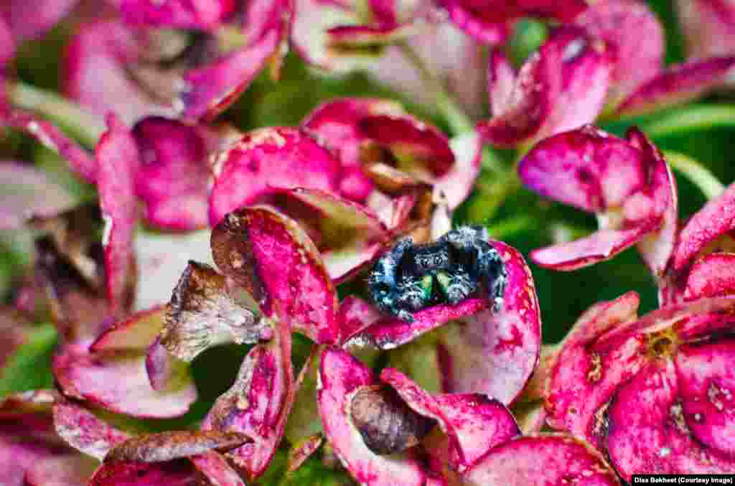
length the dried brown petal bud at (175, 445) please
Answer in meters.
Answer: 0.011 metres
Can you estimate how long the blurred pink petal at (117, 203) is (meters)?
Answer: 0.018 metres
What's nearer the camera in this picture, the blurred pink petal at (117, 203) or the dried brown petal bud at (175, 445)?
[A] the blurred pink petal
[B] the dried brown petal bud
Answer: B
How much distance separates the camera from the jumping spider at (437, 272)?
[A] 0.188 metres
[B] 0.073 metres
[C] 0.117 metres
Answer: C
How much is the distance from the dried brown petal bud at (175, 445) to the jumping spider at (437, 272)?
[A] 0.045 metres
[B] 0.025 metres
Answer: B
